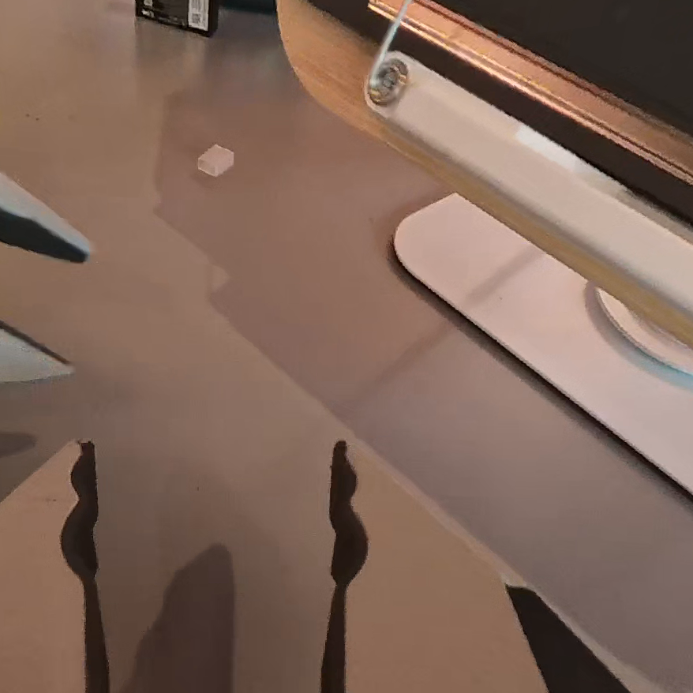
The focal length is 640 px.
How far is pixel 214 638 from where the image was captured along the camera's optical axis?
16.9cm

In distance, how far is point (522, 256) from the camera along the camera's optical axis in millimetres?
328

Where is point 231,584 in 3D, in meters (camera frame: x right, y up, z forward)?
(-0.035, -0.074, 0.182)

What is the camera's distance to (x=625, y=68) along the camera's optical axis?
0.199 meters

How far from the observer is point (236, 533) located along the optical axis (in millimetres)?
195

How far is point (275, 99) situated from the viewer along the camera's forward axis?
15.40 inches

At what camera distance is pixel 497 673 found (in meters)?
0.076

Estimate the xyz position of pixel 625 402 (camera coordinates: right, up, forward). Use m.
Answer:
(0.103, -0.028, 0.274)

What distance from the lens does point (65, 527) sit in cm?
9.2

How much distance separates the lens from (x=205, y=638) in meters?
0.168

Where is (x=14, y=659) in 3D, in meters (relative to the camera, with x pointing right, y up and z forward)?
(-0.040, -0.038, 0.065)

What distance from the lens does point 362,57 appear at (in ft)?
0.769
